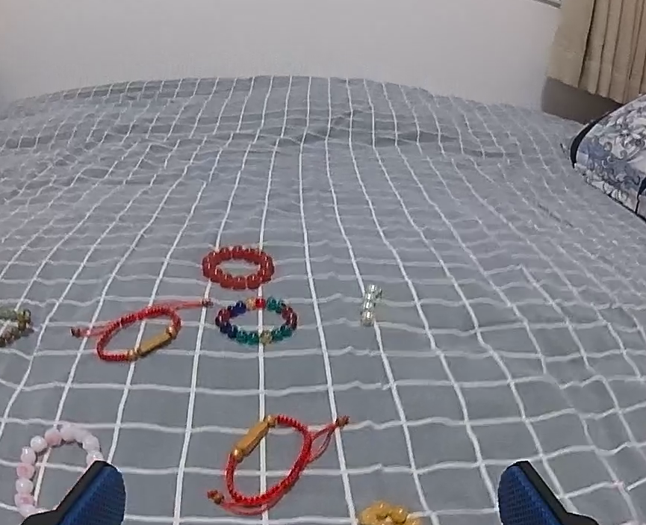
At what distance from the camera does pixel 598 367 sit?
1.162ft

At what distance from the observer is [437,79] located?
48.26 inches

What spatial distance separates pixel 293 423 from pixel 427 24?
1198 millimetres

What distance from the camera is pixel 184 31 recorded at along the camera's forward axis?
112.3cm

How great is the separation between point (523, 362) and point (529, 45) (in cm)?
117.6

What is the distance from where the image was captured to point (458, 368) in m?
0.35

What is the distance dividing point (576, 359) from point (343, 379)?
217 mm

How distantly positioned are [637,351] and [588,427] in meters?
0.14

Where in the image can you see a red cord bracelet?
(273, 465)

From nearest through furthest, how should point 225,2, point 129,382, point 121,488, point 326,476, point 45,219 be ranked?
point 121,488 < point 326,476 < point 129,382 < point 45,219 < point 225,2

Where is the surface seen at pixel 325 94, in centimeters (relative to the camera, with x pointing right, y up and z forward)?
(0.8, 41.6, 108.2)

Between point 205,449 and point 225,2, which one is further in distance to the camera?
point 225,2

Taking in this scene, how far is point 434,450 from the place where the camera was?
0.910 ft

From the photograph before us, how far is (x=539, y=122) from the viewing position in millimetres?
1114

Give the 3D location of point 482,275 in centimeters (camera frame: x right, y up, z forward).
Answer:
(17.2, -1.0, 47.9)

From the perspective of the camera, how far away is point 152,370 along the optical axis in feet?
1.05

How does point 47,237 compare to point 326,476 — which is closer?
point 326,476

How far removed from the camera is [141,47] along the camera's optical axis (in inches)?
44.45
